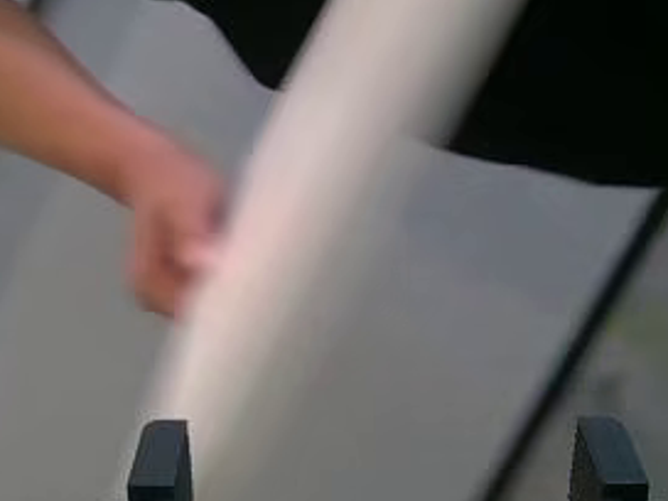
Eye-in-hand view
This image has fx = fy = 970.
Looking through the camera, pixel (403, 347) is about 160.1 centimetres away.
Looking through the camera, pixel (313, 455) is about 161.5 centimetres away.
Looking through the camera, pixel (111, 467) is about 148.8 centimetres away.
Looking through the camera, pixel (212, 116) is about 136.0 centimetres away.
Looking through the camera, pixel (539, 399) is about 168.6 centimetres away.
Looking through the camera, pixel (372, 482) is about 167.0 centimetres away.
